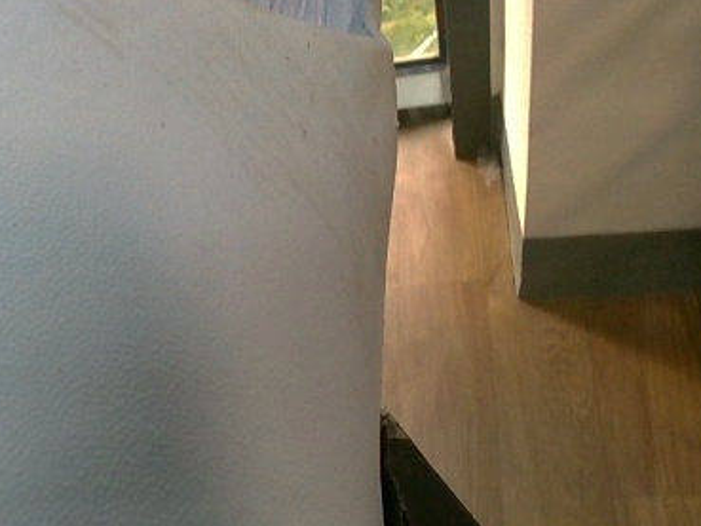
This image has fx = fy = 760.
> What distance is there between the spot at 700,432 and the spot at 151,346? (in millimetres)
754 mm
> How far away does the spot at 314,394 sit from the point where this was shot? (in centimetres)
7.2 cm
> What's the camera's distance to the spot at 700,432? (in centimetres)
72.1 cm
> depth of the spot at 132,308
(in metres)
0.061 m
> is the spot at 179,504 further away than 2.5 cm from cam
yes
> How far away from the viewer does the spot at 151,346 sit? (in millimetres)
61 mm
